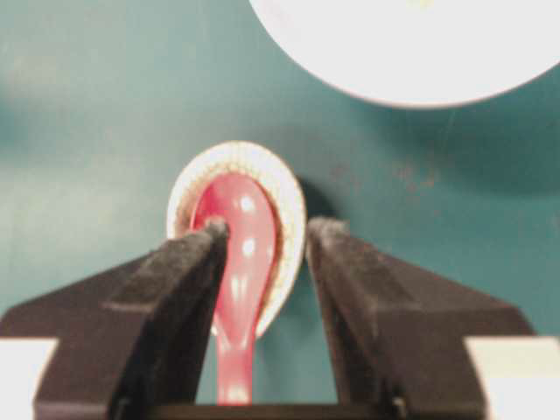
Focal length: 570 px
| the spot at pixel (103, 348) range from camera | 7.9 cm. |
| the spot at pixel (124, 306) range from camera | 9.3 cm. |
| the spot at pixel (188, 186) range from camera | 25.8 cm. |
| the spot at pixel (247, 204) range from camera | 25.8 cm. |
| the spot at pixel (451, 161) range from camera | 27.1 cm. |
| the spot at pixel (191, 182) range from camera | 25.8 cm. |
